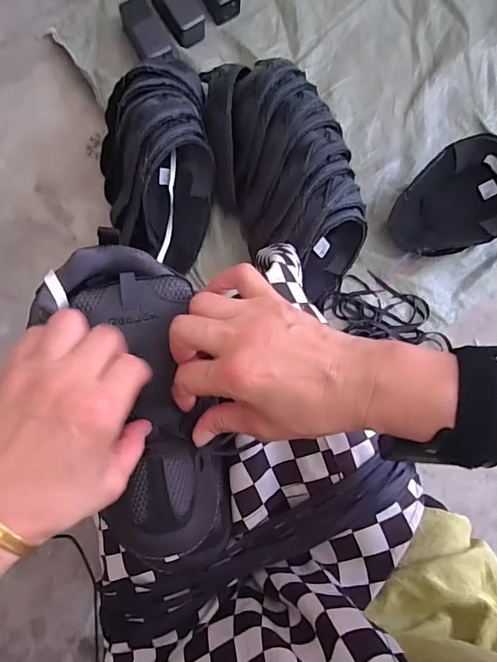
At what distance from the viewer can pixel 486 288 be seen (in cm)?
88.6

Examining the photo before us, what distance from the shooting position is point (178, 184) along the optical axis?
0.832 m

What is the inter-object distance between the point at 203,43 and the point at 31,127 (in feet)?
1.238

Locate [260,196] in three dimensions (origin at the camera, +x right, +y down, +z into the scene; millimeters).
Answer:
(15, -224, 799)

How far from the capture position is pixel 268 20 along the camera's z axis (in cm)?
97.3

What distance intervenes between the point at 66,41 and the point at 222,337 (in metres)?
0.939

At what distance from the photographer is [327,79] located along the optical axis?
96.2 centimetres

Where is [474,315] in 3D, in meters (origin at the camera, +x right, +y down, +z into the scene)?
(0.411, -0.021, 0.875)

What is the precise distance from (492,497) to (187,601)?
675mm

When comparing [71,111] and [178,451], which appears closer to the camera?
[178,451]

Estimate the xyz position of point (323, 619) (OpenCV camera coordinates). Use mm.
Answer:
(48, 184, 266)

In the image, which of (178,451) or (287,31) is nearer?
(178,451)

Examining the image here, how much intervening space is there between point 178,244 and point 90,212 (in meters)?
0.191

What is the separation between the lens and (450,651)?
0.256 metres

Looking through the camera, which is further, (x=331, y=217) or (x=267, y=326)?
(x=331, y=217)

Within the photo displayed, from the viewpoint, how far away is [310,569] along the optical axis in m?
0.339

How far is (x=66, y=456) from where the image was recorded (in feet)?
0.690

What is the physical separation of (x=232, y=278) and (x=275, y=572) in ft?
0.771

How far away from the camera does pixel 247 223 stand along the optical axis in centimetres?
82.3

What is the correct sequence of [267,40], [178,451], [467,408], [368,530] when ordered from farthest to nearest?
[267,40]
[368,530]
[178,451]
[467,408]

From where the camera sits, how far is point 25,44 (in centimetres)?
91.9

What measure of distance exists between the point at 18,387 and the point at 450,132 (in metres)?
0.967

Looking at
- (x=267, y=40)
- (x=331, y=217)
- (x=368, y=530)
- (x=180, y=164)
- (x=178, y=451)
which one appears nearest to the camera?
(x=178, y=451)
